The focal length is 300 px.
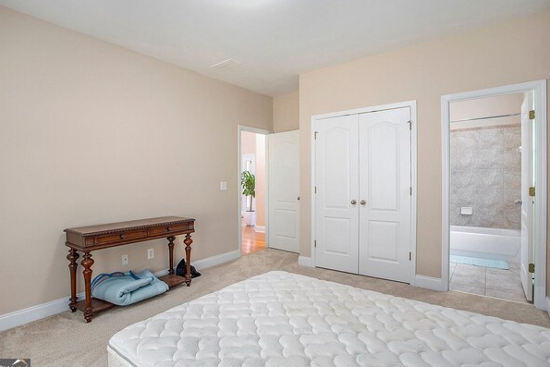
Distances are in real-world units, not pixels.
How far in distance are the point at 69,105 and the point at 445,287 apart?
14.3 feet

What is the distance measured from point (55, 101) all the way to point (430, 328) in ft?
11.4

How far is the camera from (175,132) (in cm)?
391

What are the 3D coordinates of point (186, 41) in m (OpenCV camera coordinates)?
(-0.96, -1.53, 3.21)

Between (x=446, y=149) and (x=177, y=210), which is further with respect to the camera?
(x=177, y=210)

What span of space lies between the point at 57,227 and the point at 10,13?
1921mm

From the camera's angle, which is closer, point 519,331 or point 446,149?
point 519,331

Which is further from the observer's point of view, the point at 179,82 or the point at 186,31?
the point at 179,82

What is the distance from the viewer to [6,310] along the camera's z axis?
251 centimetres

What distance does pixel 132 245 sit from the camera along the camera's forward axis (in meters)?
3.45

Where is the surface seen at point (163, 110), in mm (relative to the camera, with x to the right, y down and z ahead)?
(-1414, -922, 3764)

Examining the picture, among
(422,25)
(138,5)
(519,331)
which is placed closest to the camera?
(519,331)

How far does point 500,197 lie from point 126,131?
5738 mm

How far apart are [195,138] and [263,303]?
2944mm

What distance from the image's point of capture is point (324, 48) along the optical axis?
11.5ft

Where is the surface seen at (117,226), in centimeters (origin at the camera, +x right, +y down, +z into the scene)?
(-159, 43, 301)

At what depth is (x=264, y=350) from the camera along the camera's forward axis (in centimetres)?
127

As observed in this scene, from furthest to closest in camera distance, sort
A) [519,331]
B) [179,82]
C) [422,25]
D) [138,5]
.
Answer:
[179,82], [422,25], [138,5], [519,331]

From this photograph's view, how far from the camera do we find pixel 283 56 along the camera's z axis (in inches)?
146

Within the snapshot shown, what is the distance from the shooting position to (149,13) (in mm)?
2661

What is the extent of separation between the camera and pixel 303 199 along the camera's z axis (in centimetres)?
443

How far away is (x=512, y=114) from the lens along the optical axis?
5.03 meters

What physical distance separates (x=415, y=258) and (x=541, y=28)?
255 centimetres
